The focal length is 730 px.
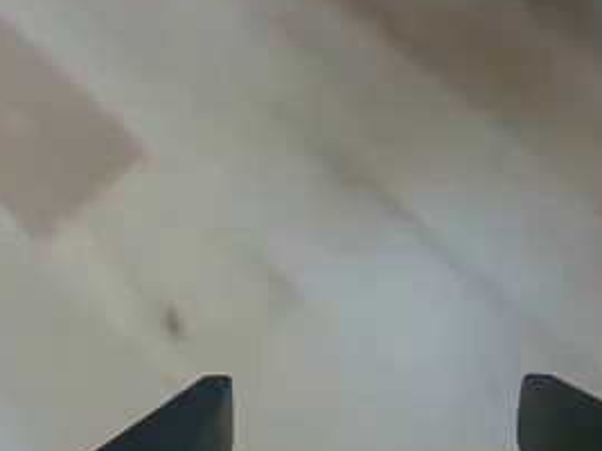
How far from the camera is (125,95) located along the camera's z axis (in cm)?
25.8

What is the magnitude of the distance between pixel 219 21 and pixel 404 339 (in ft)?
0.44

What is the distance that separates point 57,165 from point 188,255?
5.6cm

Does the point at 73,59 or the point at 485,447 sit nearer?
the point at 485,447

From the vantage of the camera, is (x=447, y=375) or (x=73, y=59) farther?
(x=73, y=59)

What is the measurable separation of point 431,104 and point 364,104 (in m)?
0.02

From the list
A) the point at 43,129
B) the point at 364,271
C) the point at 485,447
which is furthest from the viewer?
the point at 43,129

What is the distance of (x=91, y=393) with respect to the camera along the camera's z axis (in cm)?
21.5

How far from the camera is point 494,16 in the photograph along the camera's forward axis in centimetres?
27.0

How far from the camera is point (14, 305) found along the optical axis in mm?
227

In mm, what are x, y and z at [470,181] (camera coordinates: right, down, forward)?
(56, -14, 243)

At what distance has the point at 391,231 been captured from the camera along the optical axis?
236 millimetres

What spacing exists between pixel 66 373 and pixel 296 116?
0.11m

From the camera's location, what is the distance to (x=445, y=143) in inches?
9.80

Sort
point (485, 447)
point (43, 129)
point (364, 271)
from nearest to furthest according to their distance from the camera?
point (485, 447) → point (364, 271) → point (43, 129)

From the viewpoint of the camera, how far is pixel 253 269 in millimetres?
231

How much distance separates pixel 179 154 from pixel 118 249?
0.126ft

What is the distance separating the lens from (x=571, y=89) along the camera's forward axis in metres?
0.26

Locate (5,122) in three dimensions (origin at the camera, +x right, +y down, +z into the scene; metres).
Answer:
(-0.101, -0.035, 0.254)

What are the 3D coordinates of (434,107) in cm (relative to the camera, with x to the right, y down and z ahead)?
(4.6, -4.0, 25.5)

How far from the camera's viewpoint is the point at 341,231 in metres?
0.24

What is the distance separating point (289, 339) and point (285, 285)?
0.058ft

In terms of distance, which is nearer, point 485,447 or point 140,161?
point 485,447
